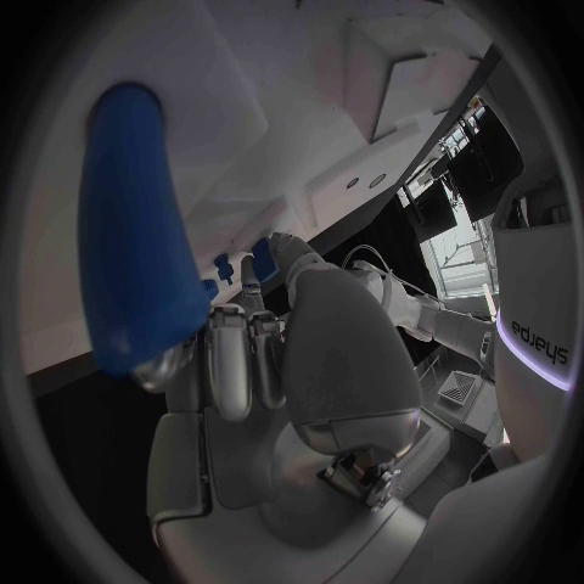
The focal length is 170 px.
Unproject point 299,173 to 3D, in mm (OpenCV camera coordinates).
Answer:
(8, -60, 95)

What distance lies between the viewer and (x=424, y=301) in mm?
386

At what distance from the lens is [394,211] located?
118.6 centimetres

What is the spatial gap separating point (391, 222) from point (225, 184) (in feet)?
4.967

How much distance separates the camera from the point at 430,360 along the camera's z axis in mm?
1980

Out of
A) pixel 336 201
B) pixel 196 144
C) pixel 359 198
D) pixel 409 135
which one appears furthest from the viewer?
pixel 359 198

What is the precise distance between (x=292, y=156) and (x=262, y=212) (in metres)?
0.043

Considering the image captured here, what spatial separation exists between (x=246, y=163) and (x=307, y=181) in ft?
0.186

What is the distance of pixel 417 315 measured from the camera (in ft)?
1.252

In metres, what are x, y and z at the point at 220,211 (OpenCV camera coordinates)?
(-0.038, -0.037, 0.085)

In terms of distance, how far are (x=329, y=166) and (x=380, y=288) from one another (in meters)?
0.265

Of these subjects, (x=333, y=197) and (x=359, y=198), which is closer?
(x=333, y=197)

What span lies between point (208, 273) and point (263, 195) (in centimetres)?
8.8

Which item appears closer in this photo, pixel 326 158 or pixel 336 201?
pixel 326 158

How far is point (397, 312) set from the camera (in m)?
0.354

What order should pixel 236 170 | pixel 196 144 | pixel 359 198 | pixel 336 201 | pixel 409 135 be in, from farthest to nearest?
pixel 359 198
pixel 336 201
pixel 409 135
pixel 236 170
pixel 196 144

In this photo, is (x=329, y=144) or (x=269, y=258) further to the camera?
(x=269, y=258)

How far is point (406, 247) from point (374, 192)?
4.444 feet

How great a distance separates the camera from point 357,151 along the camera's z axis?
0.320ft

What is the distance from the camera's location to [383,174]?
5.55 inches

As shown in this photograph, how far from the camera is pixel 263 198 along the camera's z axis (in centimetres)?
10.0

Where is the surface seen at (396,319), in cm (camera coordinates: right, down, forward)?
(27.5, 5.7, 35.8)

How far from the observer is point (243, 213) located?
102 millimetres
